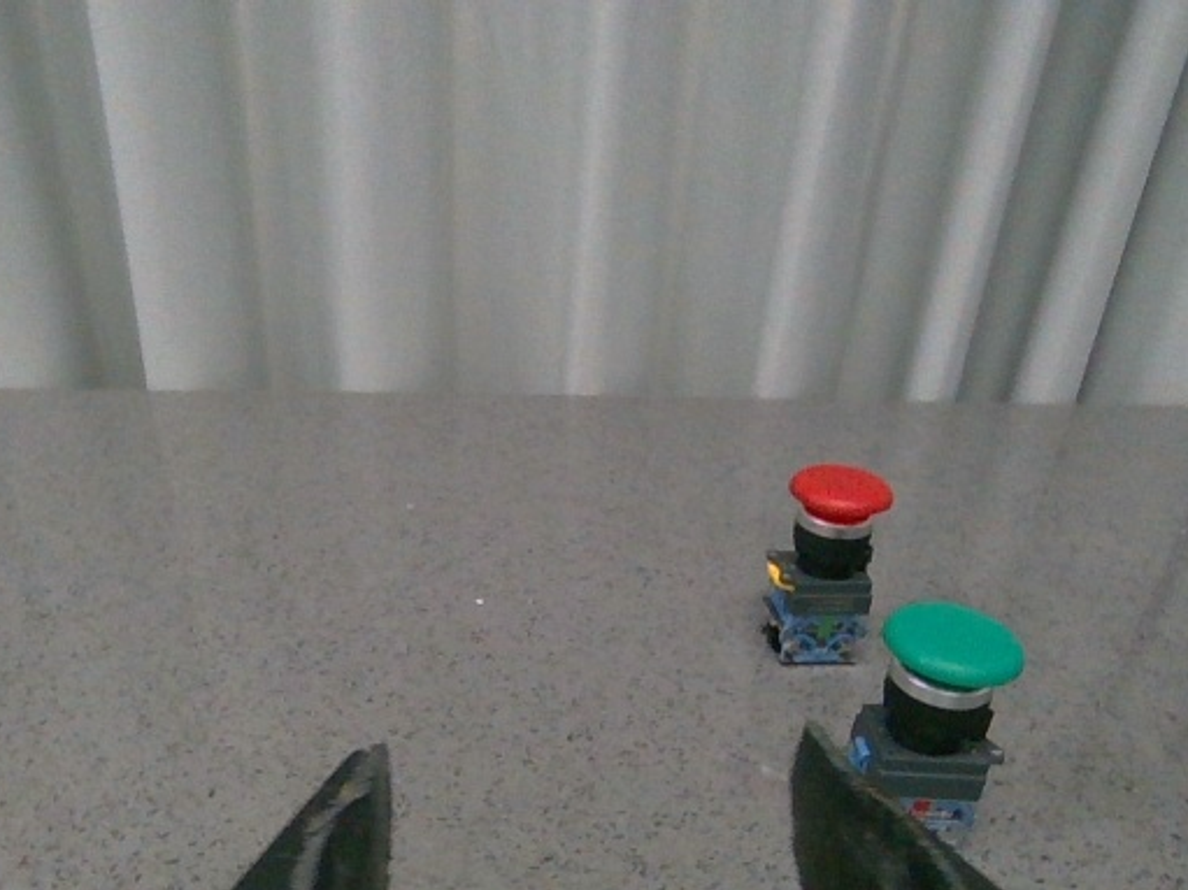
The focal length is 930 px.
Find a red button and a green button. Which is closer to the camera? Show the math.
Red button: at (840, 493), depth ≈ 35.0 cm
Green button: at (947, 644), depth ≈ 26.3 cm
Comparison: 26.3 < 35.0
Answer: green button
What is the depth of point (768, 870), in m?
0.29
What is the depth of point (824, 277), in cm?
63.7
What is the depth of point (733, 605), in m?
0.42
